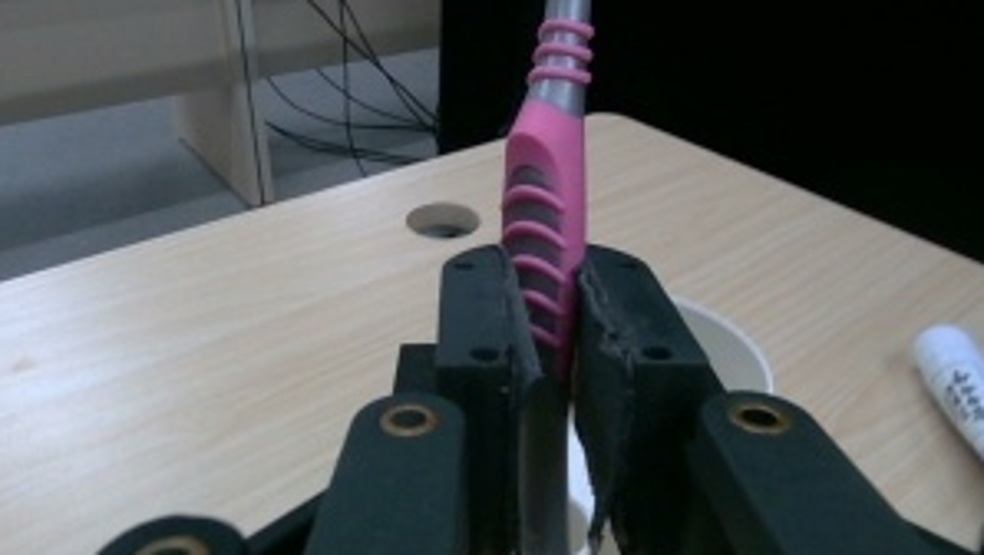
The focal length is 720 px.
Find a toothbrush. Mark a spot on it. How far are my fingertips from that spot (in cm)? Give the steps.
Where the fingertips would meet: pixel (547, 295), depth ≈ 11.2 cm
Toothbrush: pixel (543, 193), depth ≈ 9.6 cm
Forward = object depth - fingertip depth = 9.6 - 11.2 = -1.6 cm
Right of the fingertips ≈ -0.2 cm
Down from the fingertips ≈ -1.5 cm
Total distance = √(forward² + right² + down²) = √((-1.6)² + (-0.2)² + (-1.5)²) = 2.2 cm
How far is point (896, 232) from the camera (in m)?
0.487
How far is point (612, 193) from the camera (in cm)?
51.5
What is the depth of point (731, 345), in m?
0.226
